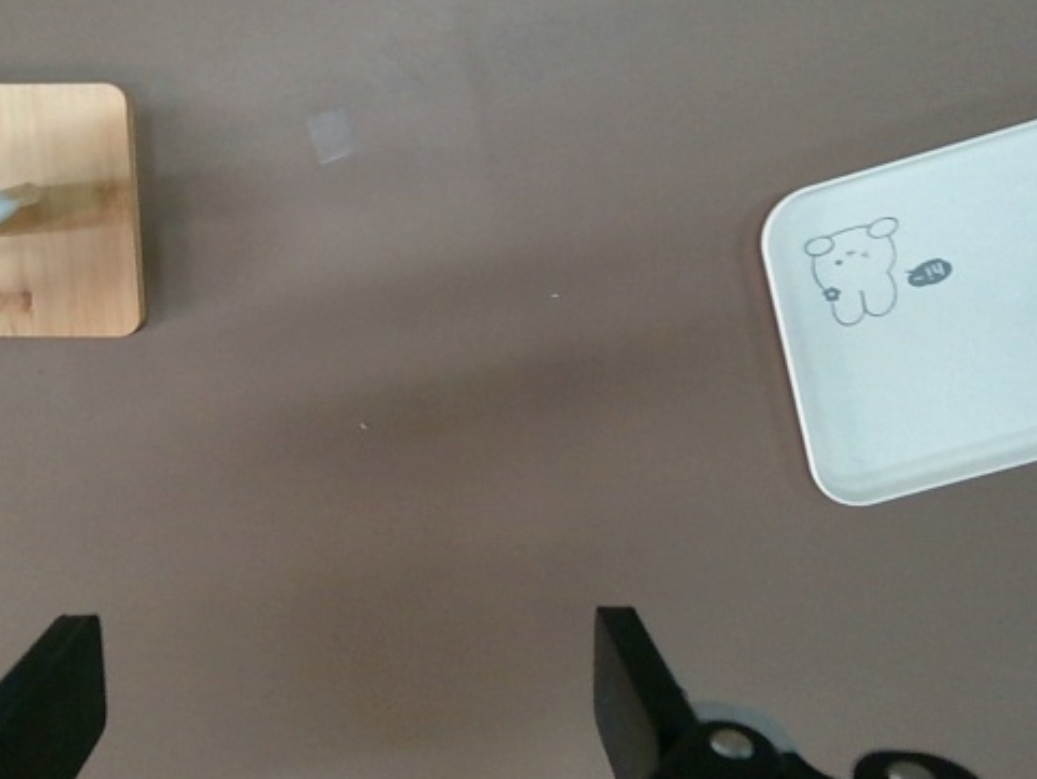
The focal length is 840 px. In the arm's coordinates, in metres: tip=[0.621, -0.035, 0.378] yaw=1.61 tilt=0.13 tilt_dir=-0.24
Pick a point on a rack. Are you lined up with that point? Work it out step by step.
Rack: at (57, 220)
Going straight down, the gripper lands at: (412, 285)
Offset right in the picture ≈ -0.222 m
Offset up in the picture ≈ 0.048 m
Picture right, in the arm's axes = (cos(yaw), sin(yaw)) = (cos(1.61), sin(1.61)) = (-0.039, 0.999)
Picture up, in the arm's axes = (-sin(yaw), cos(yaw)) = (-0.999, -0.039)
Move = offset right × picture right + offset up × picture up = -0.222 × (-0.039, 0.999) + 0.048 × (-0.999, -0.039) = (-0.039, -0.224) m
New position = tip + move = (0.621, -0.035) + (-0.039, -0.224) = (0.582, -0.259) m
Distance to move = √((-0.039)² + (-0.224)²) = 0.227 m
Lined up (within 0.02 m)? 0.227 ≥ 0.02, so no
